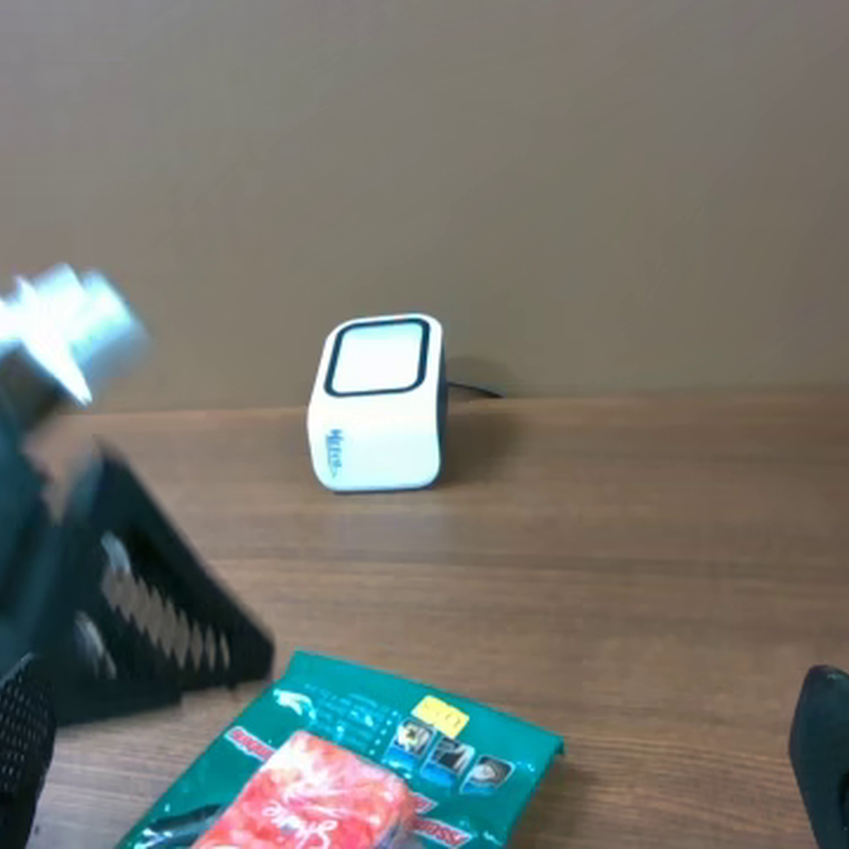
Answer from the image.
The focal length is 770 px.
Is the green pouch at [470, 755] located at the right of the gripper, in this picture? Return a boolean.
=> true
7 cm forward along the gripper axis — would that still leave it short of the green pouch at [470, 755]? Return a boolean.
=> true
